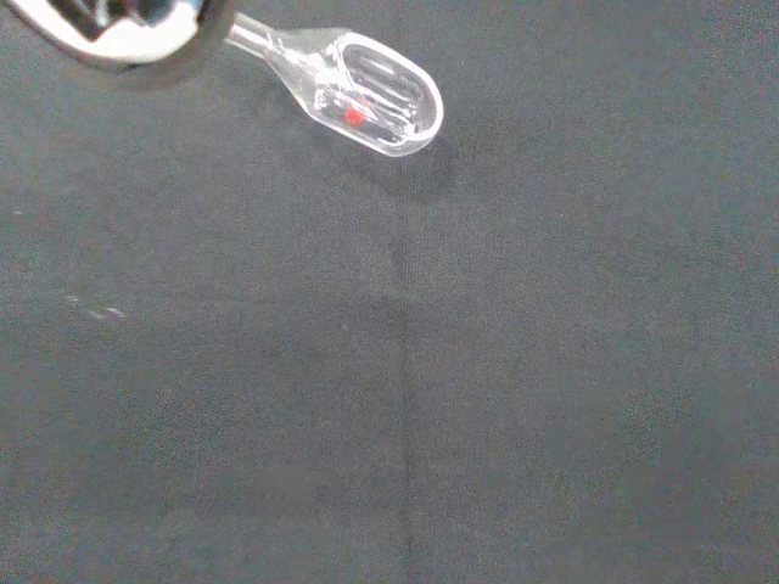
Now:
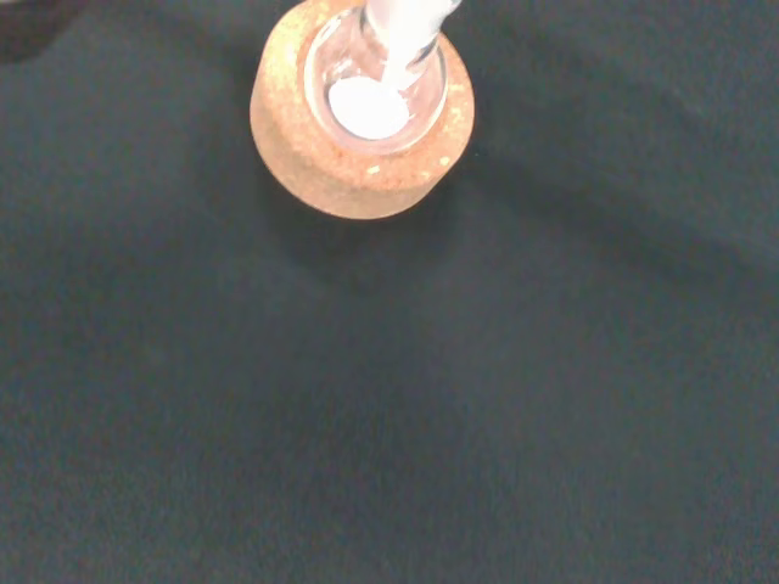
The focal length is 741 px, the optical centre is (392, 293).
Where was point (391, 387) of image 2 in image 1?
out of view
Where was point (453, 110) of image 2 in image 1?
out of view
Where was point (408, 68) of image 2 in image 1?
out of view
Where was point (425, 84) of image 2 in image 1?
out of view
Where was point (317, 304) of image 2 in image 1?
out of view
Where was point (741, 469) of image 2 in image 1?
out of view
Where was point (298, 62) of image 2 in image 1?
out of view
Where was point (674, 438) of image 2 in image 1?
out of view
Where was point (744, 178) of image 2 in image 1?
[197, 389]
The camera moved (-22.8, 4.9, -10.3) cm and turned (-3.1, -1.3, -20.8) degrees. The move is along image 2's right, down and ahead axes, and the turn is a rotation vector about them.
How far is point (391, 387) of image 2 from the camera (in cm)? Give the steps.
In image 1: out of view, so can't triangulate
Depth ≈ 26.7 cm
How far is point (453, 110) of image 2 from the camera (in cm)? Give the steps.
In image 1: out of view, so can't triangulate
Depth ≈ 27.3 cm
